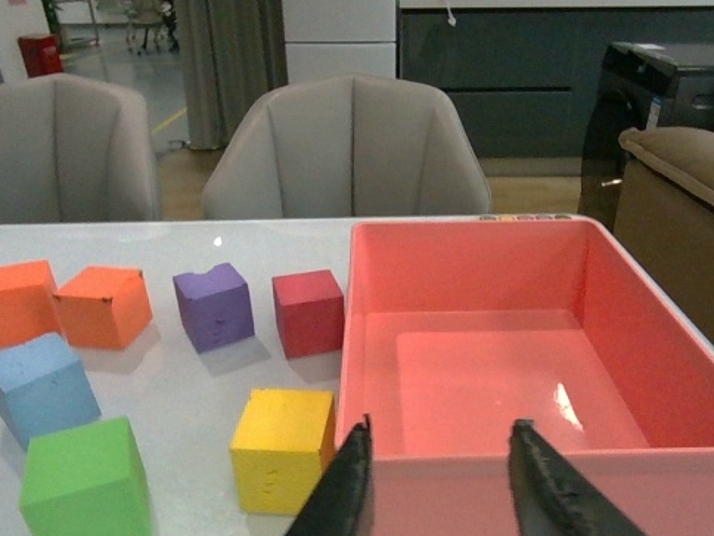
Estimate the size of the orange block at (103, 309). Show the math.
Physical span ≈ 8.1 cm
Endpoints: (103, 268), (103, 347)
Span in the image = 347 − 268 = 79 px
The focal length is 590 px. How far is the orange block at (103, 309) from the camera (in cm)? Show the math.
Distance from the camera = focal length × physical span / span in the image = 590 × 8.1 / 79 = 60.5 cm
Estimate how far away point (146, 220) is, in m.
0.967
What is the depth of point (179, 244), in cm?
82.2
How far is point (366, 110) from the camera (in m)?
0.999
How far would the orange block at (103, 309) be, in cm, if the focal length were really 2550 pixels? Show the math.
Distance from the camera = focal length × physical span / span in the image = 2550 × 8.1 / 79 = 261.5 cm
